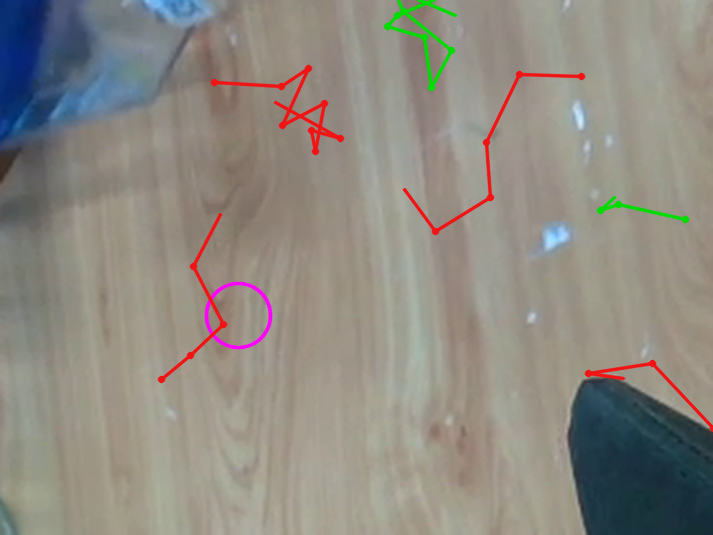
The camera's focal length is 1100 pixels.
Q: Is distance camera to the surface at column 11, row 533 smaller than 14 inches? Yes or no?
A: No
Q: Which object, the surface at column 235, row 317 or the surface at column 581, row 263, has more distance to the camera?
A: surface at column 235, row 317
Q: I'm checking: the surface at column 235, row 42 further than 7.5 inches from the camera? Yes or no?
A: Yes
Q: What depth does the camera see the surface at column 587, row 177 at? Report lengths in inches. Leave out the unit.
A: 14.8
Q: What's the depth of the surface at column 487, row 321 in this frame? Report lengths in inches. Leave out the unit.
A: 15.7
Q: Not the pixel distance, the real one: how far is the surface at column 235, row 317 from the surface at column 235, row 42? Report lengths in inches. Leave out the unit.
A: 4.5
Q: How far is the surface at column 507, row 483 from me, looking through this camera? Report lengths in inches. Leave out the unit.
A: 15.7
